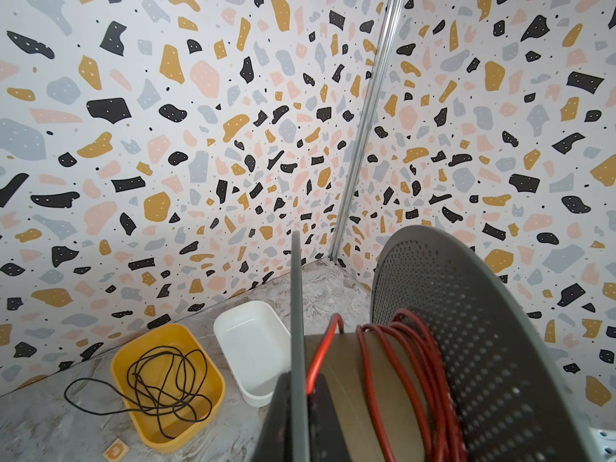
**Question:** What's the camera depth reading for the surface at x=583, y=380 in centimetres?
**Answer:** 60.1

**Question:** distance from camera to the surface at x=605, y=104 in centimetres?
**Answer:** 51.8

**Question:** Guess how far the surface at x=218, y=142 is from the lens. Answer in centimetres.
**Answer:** 58.6

